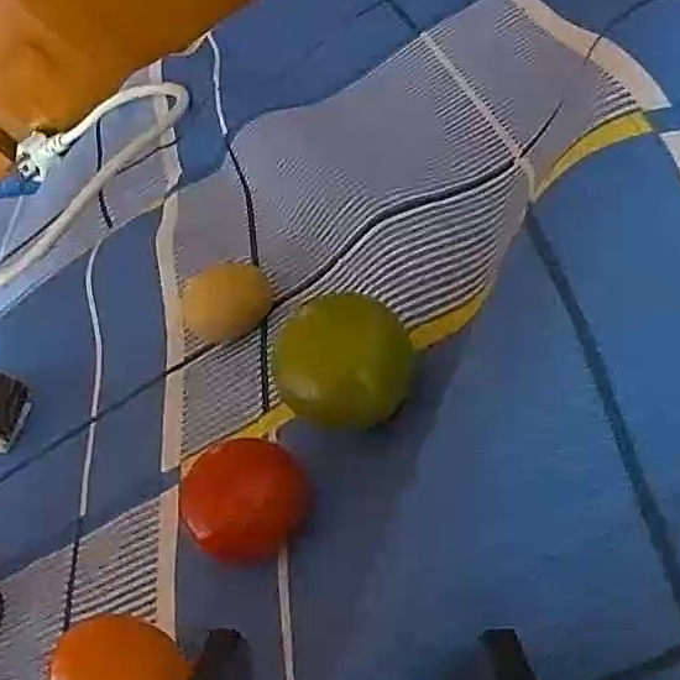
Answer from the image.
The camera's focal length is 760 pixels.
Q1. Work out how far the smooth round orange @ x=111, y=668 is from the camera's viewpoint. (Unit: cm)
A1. about 15.5 cm

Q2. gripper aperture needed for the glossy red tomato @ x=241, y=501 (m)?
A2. about 0.028 m

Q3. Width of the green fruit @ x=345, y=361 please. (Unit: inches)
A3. about 1.3 in

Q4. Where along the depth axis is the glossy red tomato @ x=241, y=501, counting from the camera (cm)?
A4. about 17.0 cm

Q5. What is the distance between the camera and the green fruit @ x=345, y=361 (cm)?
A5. about 16.9 cm

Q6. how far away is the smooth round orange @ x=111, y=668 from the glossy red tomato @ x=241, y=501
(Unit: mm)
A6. about 48 mm

